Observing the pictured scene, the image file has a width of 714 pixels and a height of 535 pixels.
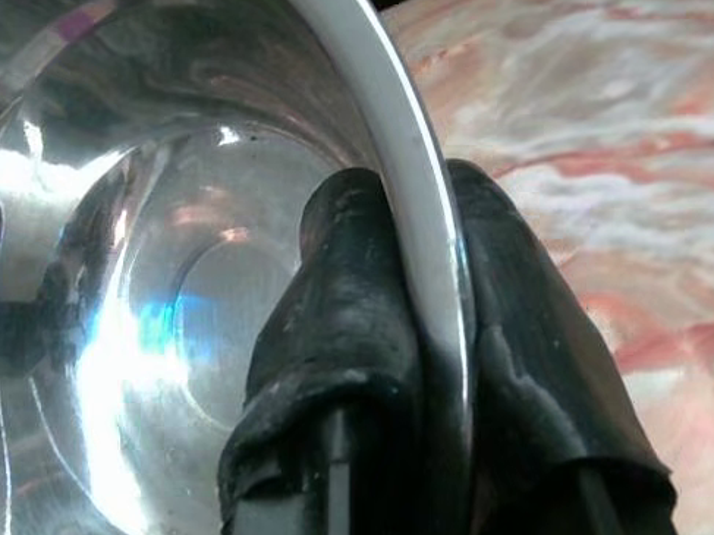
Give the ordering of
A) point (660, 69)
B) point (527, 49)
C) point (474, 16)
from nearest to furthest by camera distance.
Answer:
point (660, 69)
point (527, 49)
point (474, 16)

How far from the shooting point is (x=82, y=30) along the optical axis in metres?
0.121

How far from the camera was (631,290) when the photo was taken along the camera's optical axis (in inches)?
9.17

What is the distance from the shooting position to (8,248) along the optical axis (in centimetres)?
14.4

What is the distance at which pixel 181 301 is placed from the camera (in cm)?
13.9

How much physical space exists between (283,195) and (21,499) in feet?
0.303

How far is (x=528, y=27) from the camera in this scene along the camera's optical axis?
534 mm

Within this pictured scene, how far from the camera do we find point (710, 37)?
0.382 meters

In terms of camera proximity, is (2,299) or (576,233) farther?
(576,233)

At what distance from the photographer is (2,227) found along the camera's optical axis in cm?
14.3

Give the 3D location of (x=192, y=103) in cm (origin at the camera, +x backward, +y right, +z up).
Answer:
(-12.9, -3.5, 3.5)

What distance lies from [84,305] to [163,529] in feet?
0.183

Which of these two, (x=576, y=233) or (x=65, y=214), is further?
(x=576, y=233)

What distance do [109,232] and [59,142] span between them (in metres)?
0.022

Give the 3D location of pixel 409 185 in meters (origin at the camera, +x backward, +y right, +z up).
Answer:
(-0.061, 0.005, 0.008)

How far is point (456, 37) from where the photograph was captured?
0.591m

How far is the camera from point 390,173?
0.202ft

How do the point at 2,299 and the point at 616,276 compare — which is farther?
the point at 616,276

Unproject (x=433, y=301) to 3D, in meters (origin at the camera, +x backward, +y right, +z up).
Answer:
(-0.061, 0.008, -0.003)

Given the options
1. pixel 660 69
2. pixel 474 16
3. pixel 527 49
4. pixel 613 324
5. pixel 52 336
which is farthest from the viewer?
pixel 474 16

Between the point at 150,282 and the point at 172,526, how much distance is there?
5.5 centimetres

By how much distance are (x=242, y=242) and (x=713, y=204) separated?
222 millimetres
